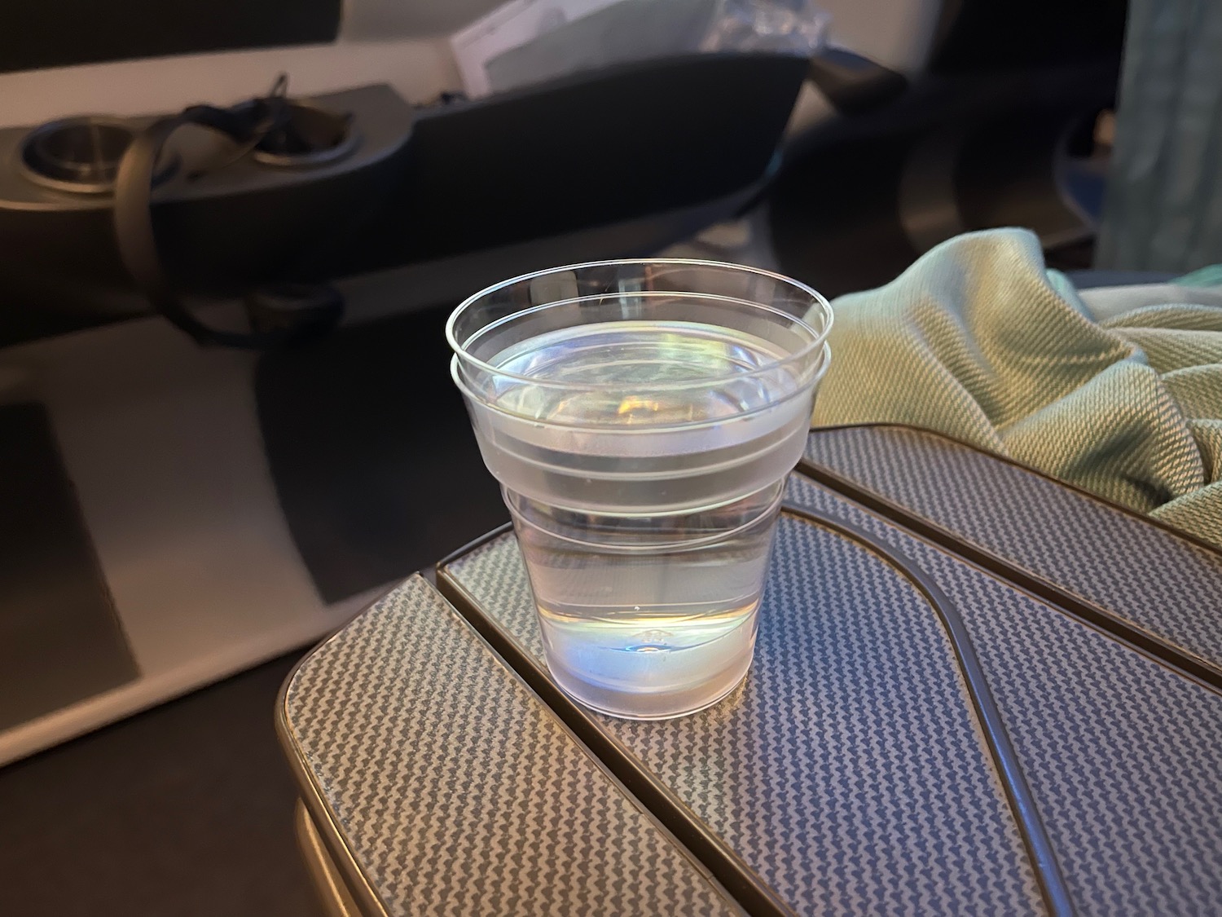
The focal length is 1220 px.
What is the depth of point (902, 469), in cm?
34.0
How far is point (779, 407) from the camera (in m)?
0.222
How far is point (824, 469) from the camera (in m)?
0.341
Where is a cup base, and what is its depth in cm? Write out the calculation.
Pixel: (655, 698)
Opposite edges: (564, 694), (740, 684)
Span in pixels = √((740 - 564)² + (694 - 684)²) = 176 px
True span ≈ 3.7 cm
Depth = focal length · true span / span in pixels = 1220 · 3.7 / 176 = 25.6 cm
